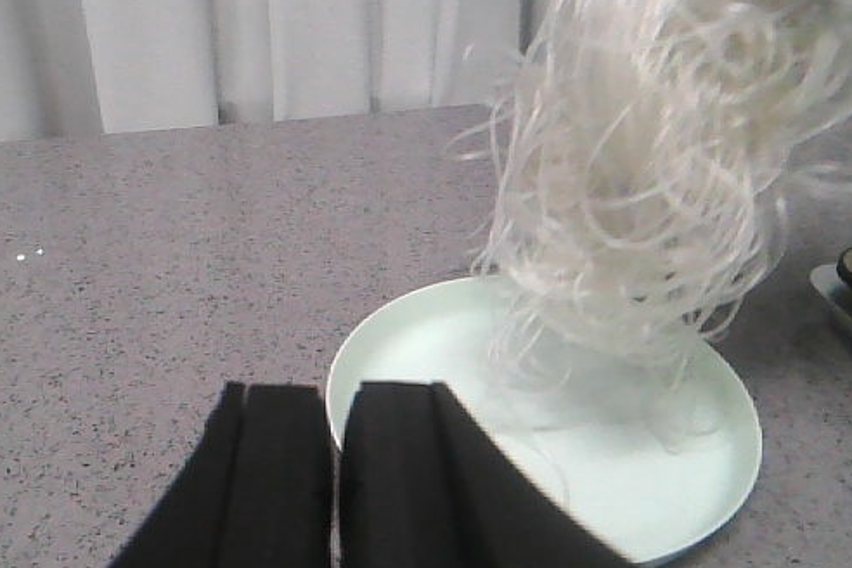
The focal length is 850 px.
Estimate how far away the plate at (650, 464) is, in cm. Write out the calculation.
Actual size ≈ 18.3 cm
Opposite edges: (358, 327), (752, 485)
Size in pixels = √((752 - 358)² + (485 - 327)²) = 424 px
Depth = focal length · actual size / size in pixels = 850 · 18.3 / 424 = 36.7 cm
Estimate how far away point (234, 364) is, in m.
0.435
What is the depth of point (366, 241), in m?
0.534
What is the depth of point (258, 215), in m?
0.567
